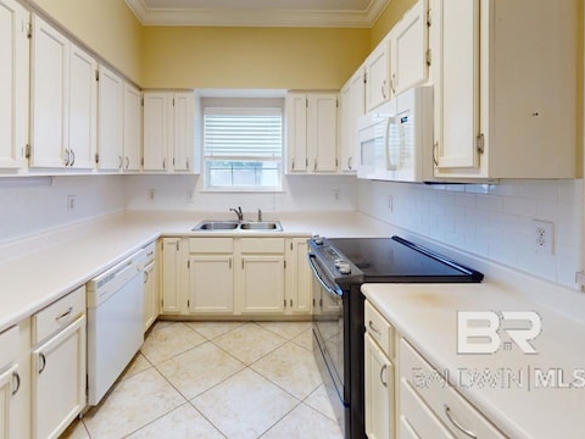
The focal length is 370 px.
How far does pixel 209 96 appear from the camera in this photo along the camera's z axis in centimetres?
392

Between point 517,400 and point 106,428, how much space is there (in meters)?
1.94

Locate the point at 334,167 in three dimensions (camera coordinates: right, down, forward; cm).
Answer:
(40, -51, 366)

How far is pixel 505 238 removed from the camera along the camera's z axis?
172 centimetres

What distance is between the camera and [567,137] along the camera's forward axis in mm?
1335

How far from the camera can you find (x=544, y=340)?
3.90 feet

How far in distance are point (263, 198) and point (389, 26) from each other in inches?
76.6

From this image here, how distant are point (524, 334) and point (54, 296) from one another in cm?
175

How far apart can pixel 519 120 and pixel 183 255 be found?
2.66 metres

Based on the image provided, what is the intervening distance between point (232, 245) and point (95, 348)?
1526mm

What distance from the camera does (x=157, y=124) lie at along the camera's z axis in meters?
3.52

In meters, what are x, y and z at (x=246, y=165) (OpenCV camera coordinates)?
(-0.51, -0.60, 4.06)

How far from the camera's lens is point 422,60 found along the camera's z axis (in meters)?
1.79

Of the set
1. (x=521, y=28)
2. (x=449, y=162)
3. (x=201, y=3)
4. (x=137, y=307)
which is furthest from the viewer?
(x=201, y=3)

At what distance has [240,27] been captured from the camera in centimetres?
357

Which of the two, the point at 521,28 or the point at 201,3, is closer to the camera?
the point at 521,28

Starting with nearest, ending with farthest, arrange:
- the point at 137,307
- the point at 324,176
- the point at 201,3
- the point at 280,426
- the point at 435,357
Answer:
the point at 435,357, the point at 280,426, the point at 137,307, the point at 201,3, the point at 324,176

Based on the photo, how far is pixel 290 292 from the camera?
3338 millimetres

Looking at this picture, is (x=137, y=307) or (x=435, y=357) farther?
(x=137, y=307)

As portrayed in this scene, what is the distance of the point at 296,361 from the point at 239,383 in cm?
49

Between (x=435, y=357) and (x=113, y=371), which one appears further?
(x=113, y=371)

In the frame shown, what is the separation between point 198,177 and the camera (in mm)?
3896

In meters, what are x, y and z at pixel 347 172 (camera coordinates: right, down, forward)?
(0.50, -0.43, 3.46)
